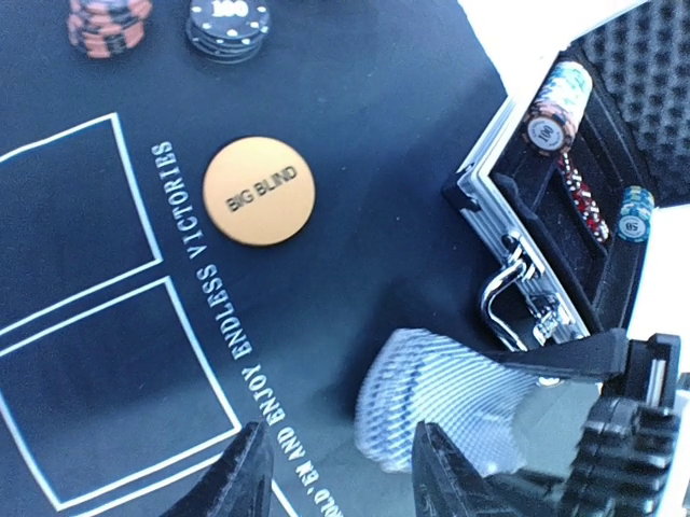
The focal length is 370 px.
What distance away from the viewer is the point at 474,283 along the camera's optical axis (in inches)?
7.92

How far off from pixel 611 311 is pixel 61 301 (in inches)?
14.25

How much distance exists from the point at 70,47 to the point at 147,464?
0.632 feet

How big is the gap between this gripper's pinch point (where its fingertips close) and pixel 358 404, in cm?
5.8

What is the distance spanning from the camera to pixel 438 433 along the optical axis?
84mm

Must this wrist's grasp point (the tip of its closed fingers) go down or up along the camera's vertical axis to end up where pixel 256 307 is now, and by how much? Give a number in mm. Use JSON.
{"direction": "up", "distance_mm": 30}

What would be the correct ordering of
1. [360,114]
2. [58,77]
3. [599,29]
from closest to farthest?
1. [58,77]
2. [360,114]
3. [599,29]

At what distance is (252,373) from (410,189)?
0.120 meters

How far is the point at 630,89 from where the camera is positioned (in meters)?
0.236

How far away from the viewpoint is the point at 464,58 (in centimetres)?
22.7

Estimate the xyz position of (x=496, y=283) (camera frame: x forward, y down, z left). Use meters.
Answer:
(0.184, 0.016, -0.082)

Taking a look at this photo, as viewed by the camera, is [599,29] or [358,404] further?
[599,29]

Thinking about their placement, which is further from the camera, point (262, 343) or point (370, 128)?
point (370, 128)

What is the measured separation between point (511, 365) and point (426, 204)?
0.311 feet

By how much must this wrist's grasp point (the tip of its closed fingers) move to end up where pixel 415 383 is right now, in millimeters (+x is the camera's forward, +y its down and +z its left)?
(49, 2, -30)

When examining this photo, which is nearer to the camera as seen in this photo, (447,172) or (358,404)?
(358,404)

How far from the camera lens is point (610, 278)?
26.6 centimetres

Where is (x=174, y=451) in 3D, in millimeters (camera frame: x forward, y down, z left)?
(126, 82, 69)

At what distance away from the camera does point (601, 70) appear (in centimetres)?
24.6

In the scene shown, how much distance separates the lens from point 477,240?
205 mm

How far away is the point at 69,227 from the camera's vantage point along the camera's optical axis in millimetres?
121

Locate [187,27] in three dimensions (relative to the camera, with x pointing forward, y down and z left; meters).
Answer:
(0.142, -0.109, 0.074)

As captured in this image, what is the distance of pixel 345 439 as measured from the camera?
158 millimetres

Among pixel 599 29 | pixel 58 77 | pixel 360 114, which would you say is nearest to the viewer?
pixel 58 77

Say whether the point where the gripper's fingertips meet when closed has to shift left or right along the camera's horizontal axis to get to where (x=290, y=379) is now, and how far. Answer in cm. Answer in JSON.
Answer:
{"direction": "left", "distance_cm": 2.2}

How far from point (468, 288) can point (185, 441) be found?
163 millimetres

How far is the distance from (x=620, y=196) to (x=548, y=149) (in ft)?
0.435
